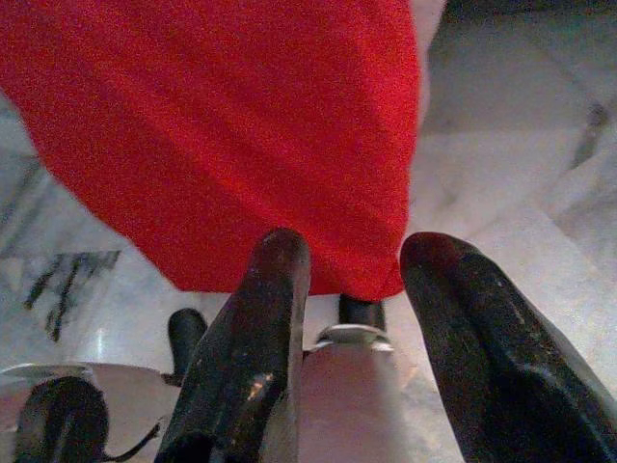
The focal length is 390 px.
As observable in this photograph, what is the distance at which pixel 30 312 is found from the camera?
719mm

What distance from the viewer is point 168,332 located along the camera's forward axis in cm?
66.1

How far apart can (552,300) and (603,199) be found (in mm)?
166

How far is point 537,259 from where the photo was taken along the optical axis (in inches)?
22.73

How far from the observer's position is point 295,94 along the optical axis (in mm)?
261

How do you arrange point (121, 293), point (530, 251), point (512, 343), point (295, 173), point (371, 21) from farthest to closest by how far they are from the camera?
point (121, 293), point (530, 251), point (295, 173), point (371, 21), point (512, 343)

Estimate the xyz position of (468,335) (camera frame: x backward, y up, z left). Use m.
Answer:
(-0.066, -0.019, -0.027)

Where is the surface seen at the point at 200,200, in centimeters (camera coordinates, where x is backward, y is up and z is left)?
(-34.5, 2.3, 9.5)

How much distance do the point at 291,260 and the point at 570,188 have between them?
0.637 meters

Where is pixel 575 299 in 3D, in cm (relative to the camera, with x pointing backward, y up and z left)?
(-56.6, -10.8, -39.2)

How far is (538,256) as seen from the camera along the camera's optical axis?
57.7cm

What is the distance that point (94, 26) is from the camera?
0.741 feet

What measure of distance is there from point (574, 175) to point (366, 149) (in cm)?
43.8

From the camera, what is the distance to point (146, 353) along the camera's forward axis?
2.201 feet

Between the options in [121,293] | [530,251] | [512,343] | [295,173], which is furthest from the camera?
[121,293]

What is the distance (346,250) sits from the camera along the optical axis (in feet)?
1.462

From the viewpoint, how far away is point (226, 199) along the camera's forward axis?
0.343m

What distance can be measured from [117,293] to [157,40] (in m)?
0.568

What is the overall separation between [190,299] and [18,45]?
19.11 inches

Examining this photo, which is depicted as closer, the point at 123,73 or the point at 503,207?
the point at 123,73

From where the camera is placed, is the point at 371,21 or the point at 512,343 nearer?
the point at 512,343

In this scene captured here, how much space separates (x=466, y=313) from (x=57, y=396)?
33.8cm

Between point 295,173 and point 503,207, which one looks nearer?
point 295,173
